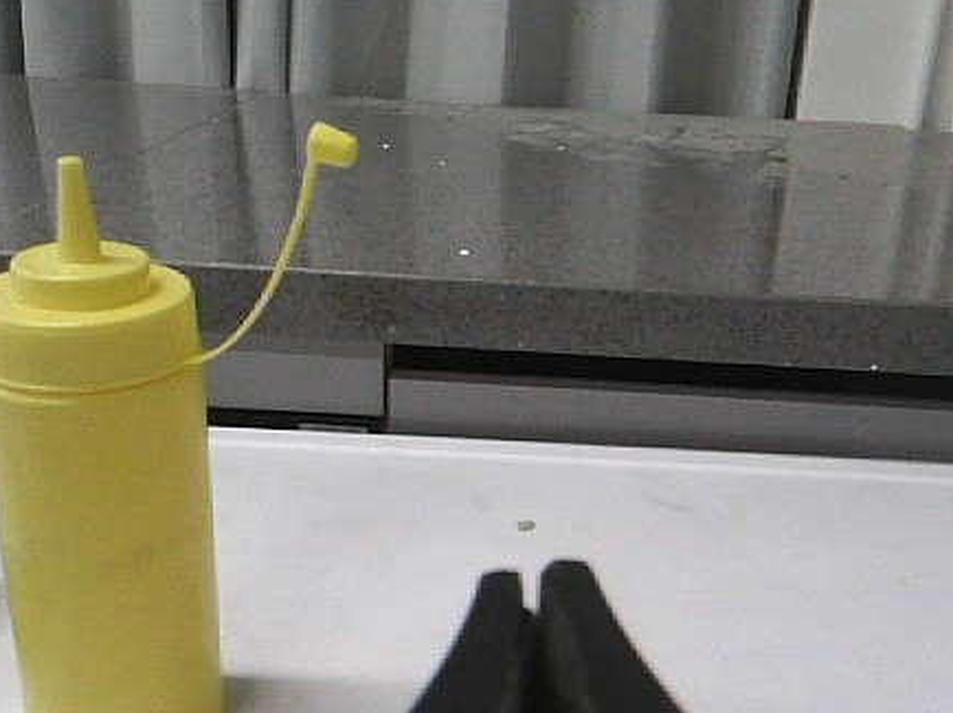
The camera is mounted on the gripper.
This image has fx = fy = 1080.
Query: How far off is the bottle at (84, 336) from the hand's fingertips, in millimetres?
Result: 219
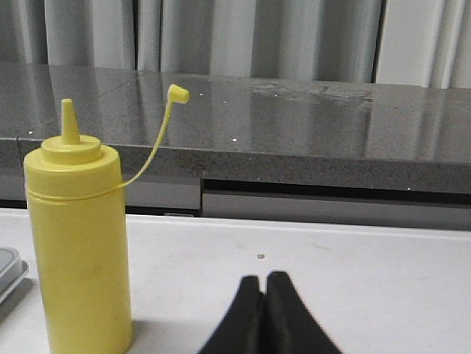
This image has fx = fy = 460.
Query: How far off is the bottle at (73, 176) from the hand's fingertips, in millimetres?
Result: 219
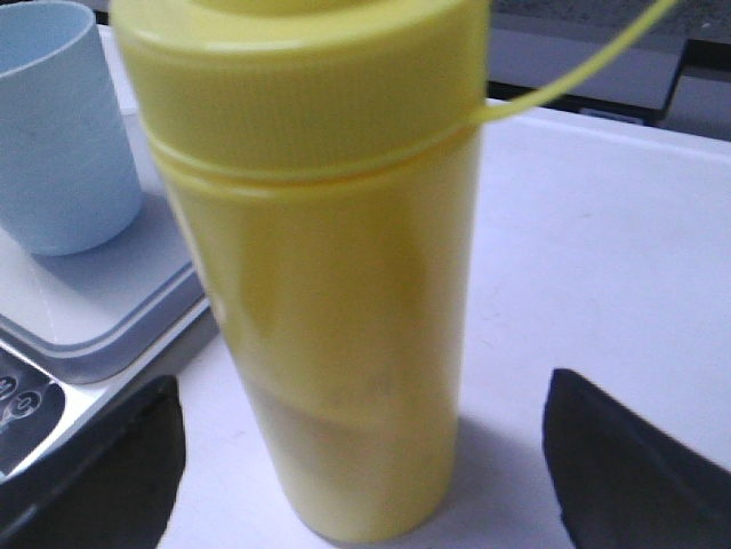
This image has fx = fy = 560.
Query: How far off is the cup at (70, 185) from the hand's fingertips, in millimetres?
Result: 165
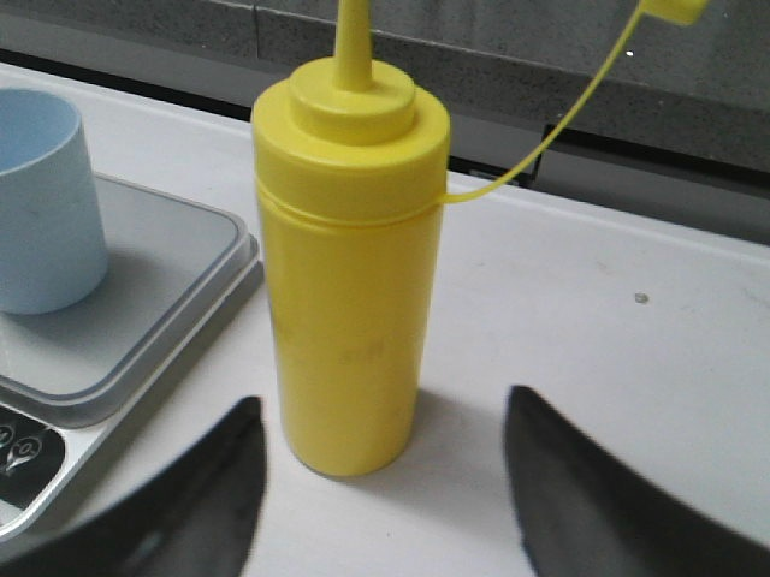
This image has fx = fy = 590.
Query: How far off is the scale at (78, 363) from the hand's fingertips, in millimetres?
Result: 198
